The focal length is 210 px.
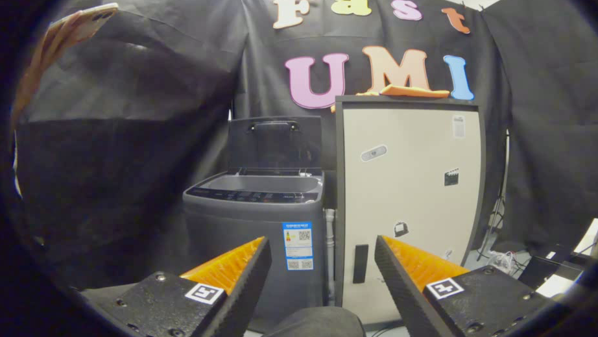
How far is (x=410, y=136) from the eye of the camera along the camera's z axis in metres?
0.388

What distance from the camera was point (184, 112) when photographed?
0.635 m

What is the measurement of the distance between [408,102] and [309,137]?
39.8 centimetres

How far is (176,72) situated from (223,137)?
1.233ft

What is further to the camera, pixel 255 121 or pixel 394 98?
pixel 255 121

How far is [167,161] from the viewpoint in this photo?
60.6cm

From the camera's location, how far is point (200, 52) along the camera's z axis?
63.0cm

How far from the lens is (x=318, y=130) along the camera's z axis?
0.717 m

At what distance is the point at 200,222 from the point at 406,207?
495 millimetres

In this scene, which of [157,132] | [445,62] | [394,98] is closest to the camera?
[394,98]

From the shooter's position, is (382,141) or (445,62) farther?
(445,62)

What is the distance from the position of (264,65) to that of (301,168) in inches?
24.92

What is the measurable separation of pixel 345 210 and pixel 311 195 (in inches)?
3.64

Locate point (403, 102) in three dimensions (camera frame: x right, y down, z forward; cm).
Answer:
(21.0, -15.4, 37.7)

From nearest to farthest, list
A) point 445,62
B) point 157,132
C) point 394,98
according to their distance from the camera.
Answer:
point 394,98
point 157,132
point 445,62

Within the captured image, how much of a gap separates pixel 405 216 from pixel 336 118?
288 millimetres

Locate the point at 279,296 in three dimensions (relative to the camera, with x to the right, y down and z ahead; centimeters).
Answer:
(-6.4, 38.5, 46.2)

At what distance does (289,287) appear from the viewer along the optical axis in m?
0.458

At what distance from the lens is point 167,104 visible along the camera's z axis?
55.5cm

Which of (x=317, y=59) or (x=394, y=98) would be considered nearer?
(x=394, y=98)

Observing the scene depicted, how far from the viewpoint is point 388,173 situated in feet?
1.341

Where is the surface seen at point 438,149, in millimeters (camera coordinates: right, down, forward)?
(297, -44, 383)

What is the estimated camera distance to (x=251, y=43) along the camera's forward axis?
0.884m
